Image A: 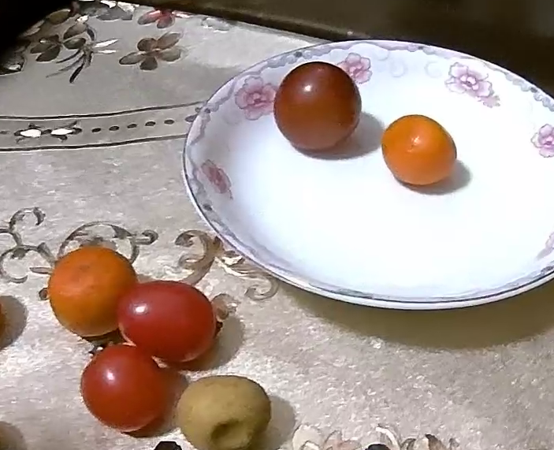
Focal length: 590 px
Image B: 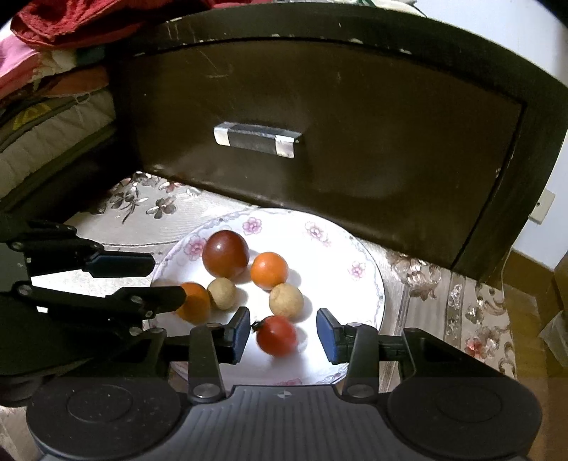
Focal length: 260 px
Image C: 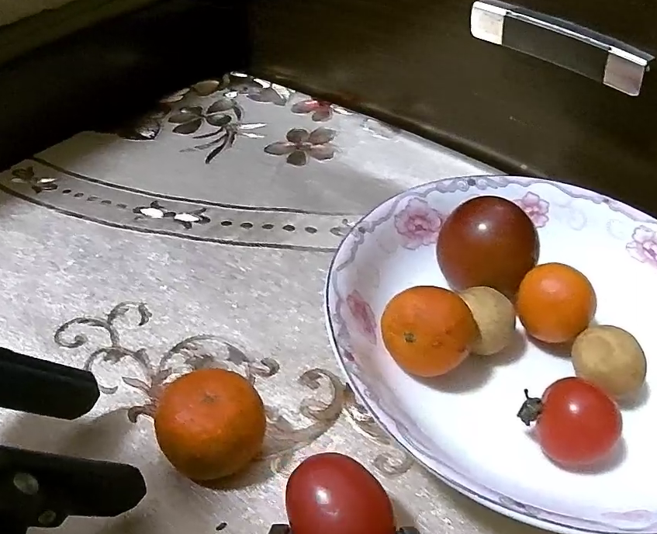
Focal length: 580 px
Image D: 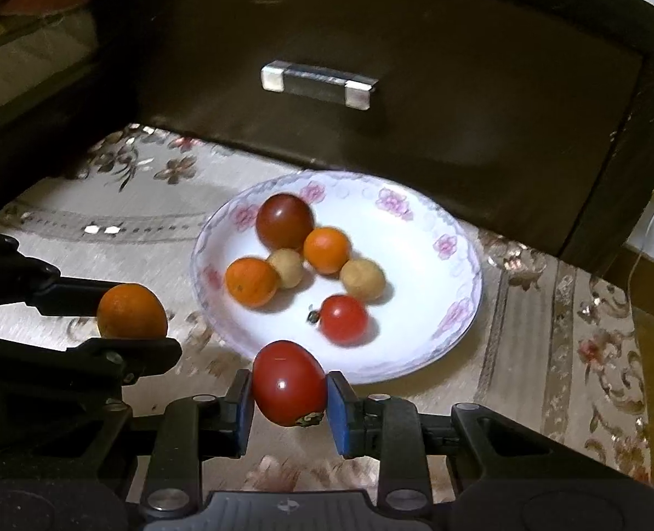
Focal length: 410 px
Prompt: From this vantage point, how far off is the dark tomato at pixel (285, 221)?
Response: about 0.258 metres

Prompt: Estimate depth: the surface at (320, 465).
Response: about 0.185 metres

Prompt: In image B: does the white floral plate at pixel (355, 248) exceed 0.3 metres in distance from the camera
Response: no

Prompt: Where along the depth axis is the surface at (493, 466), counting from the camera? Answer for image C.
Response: about 0.167 metres

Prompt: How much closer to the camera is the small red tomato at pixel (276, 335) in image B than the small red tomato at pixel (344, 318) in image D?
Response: 0.054 metres

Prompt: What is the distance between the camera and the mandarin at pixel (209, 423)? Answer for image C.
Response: about 0.159 metres

